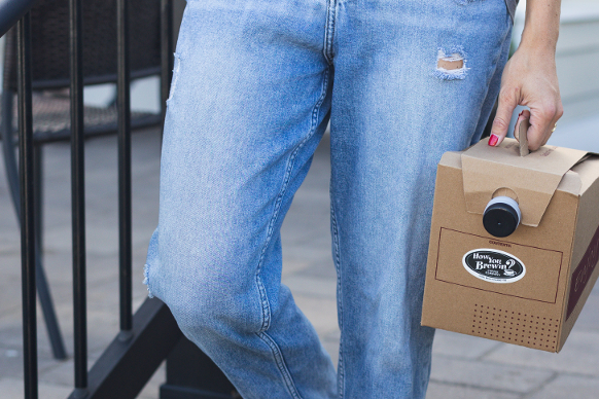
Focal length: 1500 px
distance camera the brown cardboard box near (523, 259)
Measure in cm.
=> It's roughly 181.3 cm from the lens.
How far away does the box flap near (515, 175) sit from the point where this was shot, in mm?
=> I'd say 1797 mm.
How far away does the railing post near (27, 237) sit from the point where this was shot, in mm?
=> Roughly 2072 mm from the viewpoint.
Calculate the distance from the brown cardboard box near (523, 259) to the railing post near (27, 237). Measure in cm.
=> About 71.1 cm.
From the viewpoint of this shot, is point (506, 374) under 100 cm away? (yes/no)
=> no
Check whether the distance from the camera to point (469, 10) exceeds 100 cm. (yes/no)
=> yes
